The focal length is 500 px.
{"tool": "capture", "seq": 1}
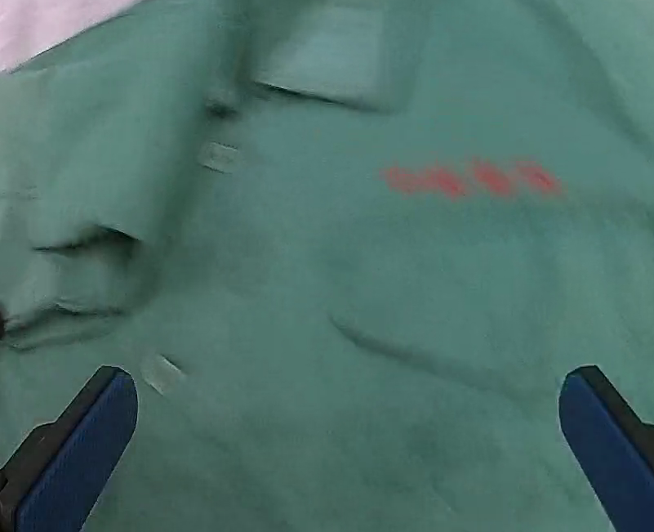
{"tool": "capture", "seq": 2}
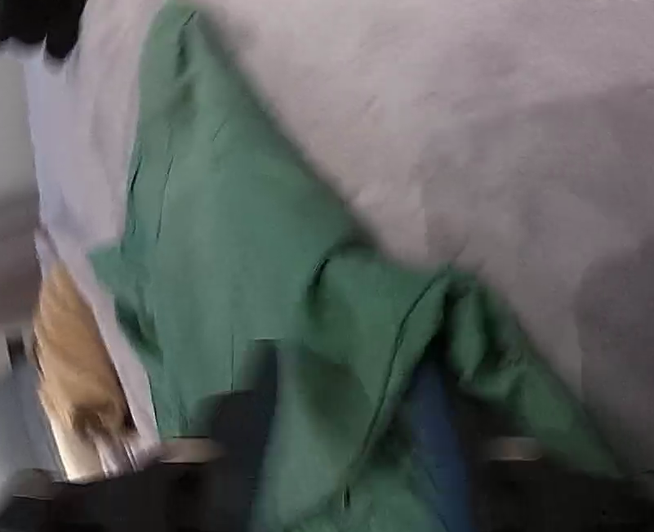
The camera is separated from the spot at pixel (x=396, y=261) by 0.121 m.
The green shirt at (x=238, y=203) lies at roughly 0.160 m from the camera.
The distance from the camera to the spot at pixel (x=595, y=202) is 0.076 m.
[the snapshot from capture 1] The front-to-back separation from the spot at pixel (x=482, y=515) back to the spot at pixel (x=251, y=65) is 0.082 m.
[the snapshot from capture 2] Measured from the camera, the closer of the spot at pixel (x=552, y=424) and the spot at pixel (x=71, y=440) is the spot at pixel (x=552, y=424).
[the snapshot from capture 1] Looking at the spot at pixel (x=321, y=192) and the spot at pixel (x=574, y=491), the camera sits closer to the spot at pixel (x=574, y=491).
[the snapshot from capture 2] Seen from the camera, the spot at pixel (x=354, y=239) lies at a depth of 0.129 m.
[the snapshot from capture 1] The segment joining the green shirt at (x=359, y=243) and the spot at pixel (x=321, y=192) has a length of 0.028 m.
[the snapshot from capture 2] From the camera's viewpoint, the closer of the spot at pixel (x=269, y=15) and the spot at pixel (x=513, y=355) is the spot at pixel (x=513, y=355).
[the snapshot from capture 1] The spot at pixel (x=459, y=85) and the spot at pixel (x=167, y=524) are 0.215 m apart.
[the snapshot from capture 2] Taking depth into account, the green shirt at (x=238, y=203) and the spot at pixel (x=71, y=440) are 1.274 m apart.
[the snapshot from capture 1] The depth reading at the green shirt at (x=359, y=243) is 0.188 m.
